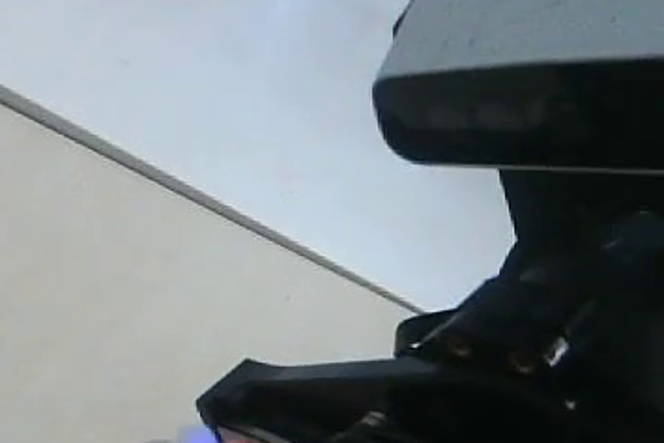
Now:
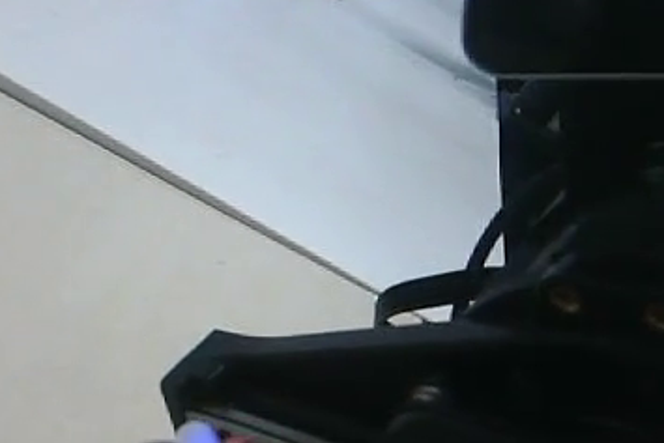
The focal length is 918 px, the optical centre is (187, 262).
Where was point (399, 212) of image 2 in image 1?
[467, 244]
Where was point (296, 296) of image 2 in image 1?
[363, 331]
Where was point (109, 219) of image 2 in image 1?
[177, 260]
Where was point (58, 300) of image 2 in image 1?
[130, 339]
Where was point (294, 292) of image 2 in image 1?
[361, 327]
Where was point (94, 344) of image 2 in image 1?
[164, 382]
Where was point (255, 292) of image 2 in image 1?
[321, 328]
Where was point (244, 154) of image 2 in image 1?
[309, 191]
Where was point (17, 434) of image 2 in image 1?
out of view
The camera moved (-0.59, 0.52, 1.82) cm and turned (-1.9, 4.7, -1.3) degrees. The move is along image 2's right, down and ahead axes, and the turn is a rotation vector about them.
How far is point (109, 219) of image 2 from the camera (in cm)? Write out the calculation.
Same point in image 1: (177, 260)
Lens distortion: small
Corrected for the turn = (177, 260) rotated by (1.9, -4.7, 1.3) degrees = (102, 228)
Disparity in y = 228 − 219 = 9 px, too small to triangulate
Depth ≈ 62.2 cm
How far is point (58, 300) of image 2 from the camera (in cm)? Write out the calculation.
Same point in image 1: (130, 339)
Lens distortion: small
Corrected for the turn = (130, 339) rotated by (1.9, -4.7, 1.3) degrees = (53, 307)
Disparity in y = 307 − 300 = 7 px, too small to triangulate
Depth ≈ 53.5 cm
